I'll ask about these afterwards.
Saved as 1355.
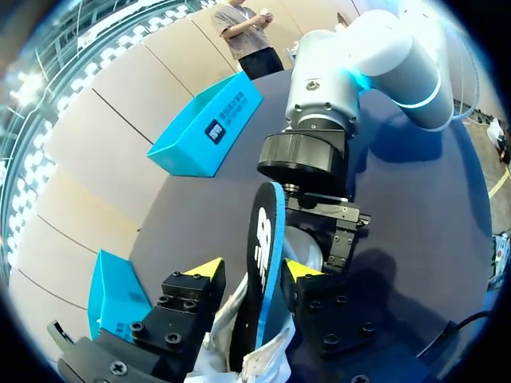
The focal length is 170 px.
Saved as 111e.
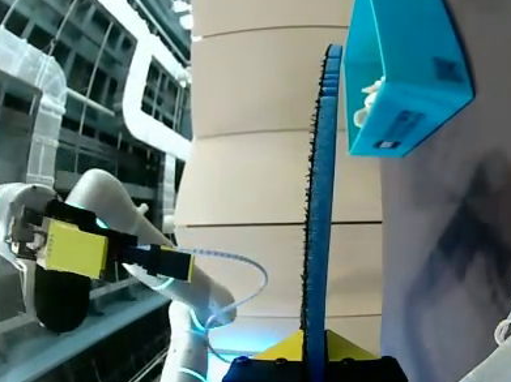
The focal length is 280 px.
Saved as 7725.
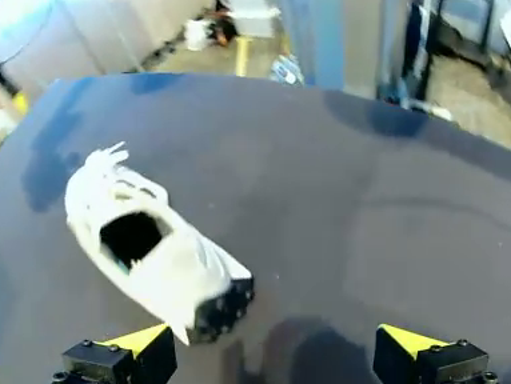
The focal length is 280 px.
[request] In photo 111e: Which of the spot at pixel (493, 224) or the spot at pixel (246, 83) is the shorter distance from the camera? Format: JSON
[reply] {"estimate": "spot at pixel (493, 224)"}
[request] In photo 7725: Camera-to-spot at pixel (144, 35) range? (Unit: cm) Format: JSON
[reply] {"estimate_cm": 213.0}
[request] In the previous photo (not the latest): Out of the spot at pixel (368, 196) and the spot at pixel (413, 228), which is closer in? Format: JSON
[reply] {"estimate": "spot at pixel (413, 228)"}
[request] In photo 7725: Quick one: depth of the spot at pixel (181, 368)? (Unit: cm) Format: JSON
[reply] {"estimate_cm": 22.2}
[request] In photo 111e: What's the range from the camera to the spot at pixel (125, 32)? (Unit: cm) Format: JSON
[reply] {"estimate_cm": 487.5}
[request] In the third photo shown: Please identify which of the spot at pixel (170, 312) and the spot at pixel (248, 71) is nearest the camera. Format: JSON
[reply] {"estimate": "spot at pixel (170, 312)"}
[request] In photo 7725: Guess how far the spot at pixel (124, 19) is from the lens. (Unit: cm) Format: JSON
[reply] {"estimate_cm": 186.4}
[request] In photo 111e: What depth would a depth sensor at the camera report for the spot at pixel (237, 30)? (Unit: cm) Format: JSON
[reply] {"estimate_cm": 180.4}
